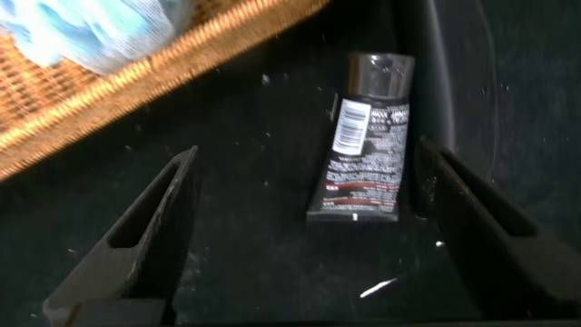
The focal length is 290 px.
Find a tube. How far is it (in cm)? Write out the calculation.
Pixel: (369, 136)
Endpoints: (334, 134), (405, 144)
Span in pixels = √((405 − 334)² + (144 − 134)²) = 72 px
Actual span ≈ 5.0 cm
Depth = focal length × actual span ÷ span in pixels = 290 × 5.0 ÷ 72 = 20.1 cm
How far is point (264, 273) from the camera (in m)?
0.24
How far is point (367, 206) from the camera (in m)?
0.23
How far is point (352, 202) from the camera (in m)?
0.23
